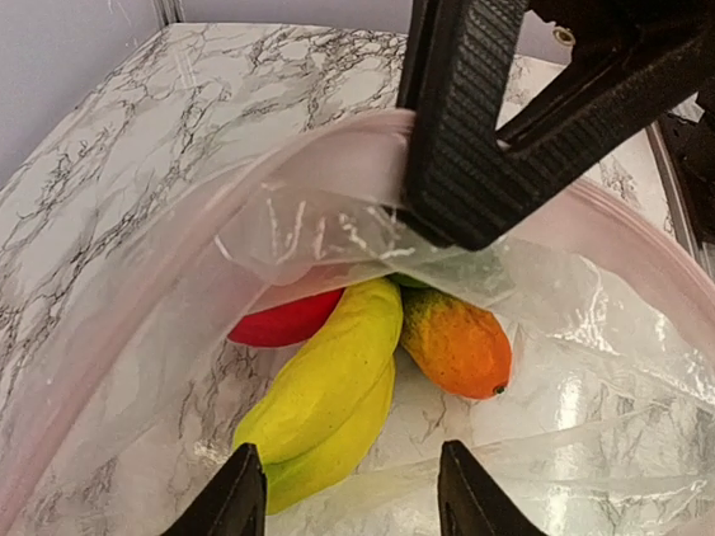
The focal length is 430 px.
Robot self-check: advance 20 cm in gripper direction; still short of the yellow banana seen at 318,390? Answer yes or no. no
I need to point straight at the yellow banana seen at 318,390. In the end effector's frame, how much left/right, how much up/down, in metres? 0.013 m to the left, 0.039 m down
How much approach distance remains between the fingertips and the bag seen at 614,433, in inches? about 3.4 in
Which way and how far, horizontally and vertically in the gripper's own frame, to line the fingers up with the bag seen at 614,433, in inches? 6.7 in to the right, 4.6 in down
